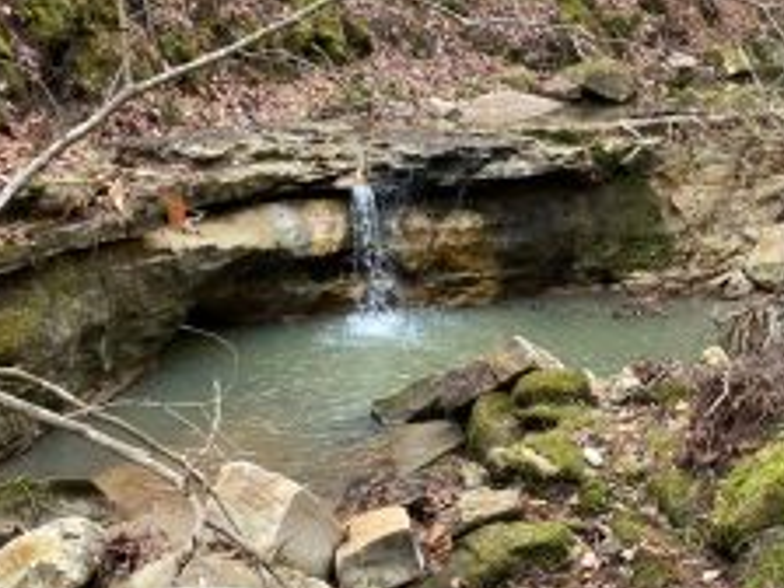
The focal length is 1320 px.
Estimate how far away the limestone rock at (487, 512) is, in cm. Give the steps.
Edges: (451, 522), (524, 496)
Actual size ≈ 37.0 cm
Size in the image = √((524 - 451)² + (522 - 496)²) = 77 px
Distance = focal length × actual size / size in the image = 1320 × 37.0 / 77 = 634.3 cm
